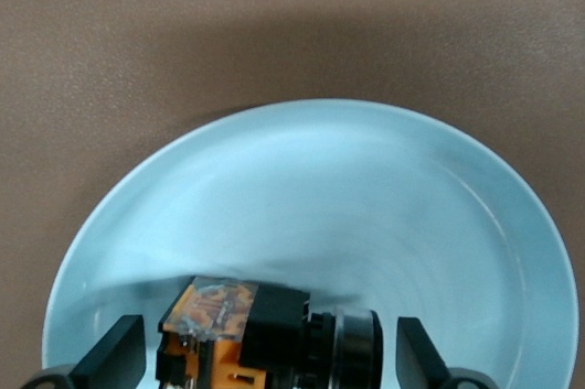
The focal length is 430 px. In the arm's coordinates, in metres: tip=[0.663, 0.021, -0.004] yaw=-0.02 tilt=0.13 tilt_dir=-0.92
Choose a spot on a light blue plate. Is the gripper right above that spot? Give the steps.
Light blue plate: at (383, 195)
Going straight down, the gripper lands at: (270, 340)
Error right in the picture ≈ 0.040 m
Error up in the picture ≈ 0.058 m
Picture right, in the arm's axes = (cos(yaw), sin(yaw)) = (cos(-0.02), sin(-0.02)) = (1.000, -0.020)
Picture up, in the arm's axes = (-sin(yaw), cos(yaw)) = (0.020, 1.000)
Move = error right × picture right + error up × picture up = 0.040 × (1.000, -0.020) + 0.058 × (0.020, 1.000) = (0.041, 0.057) m
Goal = tip + move = (0.663, 0.021) + (0.041, 0.057) = (0.704, 0.078) m
Distance to move = √(0.041² + 0.057²) = 0.070 m
Lined up (within 0.02 m)? 0.070 ≥ 0.02, so no
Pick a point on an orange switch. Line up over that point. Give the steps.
Orange switch: at (259, 345)
Going straight down, the gripper lands at: (270, 340)
Error right in the picture ≈ -0.003 m
Error up in the picture ≈ 0.020 m
Picture right, in the arm's axes = (cos(yaw), sin(yaw)) = (cos(-0.02), sin(-0.02)) = (1.000, -0.020)
Picture up, in the arm's axes = (-sin(yaw), cos(yaw)) = (0.020, 1.000)
Move = error right × picture right + error up × picture up = -0.003 × (1.000, -0.020) + 0.020 × (0.020, 1.000) = (-0.003, 0.020) m
Goal = tip + move = (0.663, 0.021) + (-0.003, 0.020) = (0.660, 0.041) m
Distance to move = √((-0.003)² + 0.020²) = 0.02022 m
Lined up already (within 0.02 m)? 0.02022 ≥ 0.02, so no
